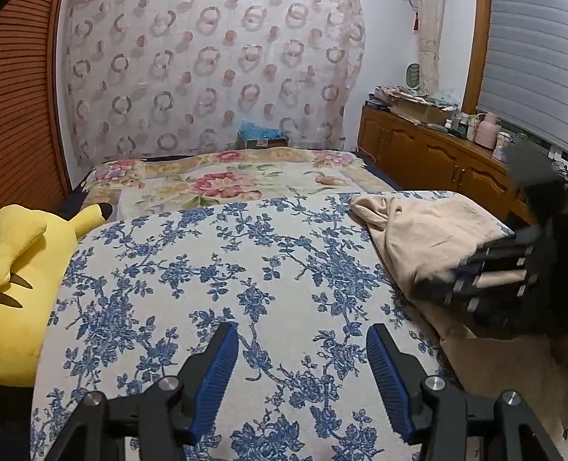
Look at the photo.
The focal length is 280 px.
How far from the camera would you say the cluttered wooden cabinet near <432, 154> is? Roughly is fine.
Around 149 cm.
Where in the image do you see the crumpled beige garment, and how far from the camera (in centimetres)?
<423, 230>, 33 cm
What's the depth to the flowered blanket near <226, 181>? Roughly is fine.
Around 112 cm.
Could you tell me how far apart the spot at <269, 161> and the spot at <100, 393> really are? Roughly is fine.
Around 132 cm.
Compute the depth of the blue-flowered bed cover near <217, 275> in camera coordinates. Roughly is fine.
Around 26 cm.
